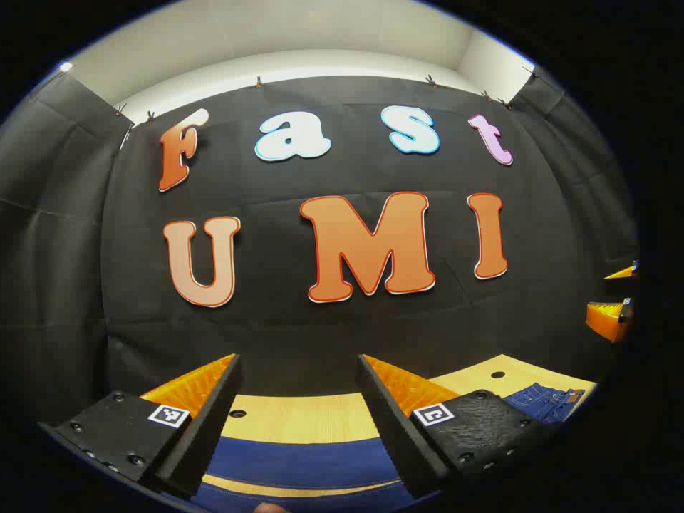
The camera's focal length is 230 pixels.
1. Give me the depth of the surface at (176, 144).
0.606 m
2. I want to know how far the surface at (319, 376) is from the surface at (234, 234).
0.570 m
3. Need depth of the surface at (254, 363) from the camera.
0.613 m
4. Estimate the distance that separates the surface at (254, 363) and the surface at (176, 144).
0.967 m
5. In three-dimensional space, how far apart are the surface at (183, 370) and the surface at (322, 172)?
0.915 m
6. Checking: how far is the surface at (322, 172) from my camera right now?
0.632 m
7. How far away does the surface at (234, 234) sit from the point where this was shot?
0.606 m
8. Looking at this photo, what's the depth of the surface at (183, 370)?
0.578 m
